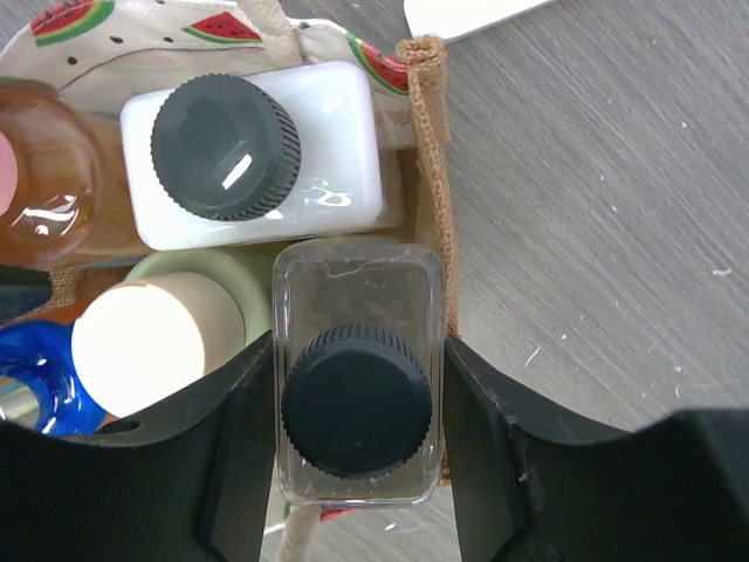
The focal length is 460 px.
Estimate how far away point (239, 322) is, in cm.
16.5
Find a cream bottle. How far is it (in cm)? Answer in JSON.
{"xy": [146, 344], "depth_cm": 14.6}
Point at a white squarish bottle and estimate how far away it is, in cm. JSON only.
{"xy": [253, 152], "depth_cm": 10.8}
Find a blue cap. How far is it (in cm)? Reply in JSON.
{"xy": [41, 375], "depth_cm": 17.9}
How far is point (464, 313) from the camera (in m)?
0.312
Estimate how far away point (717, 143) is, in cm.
28.6
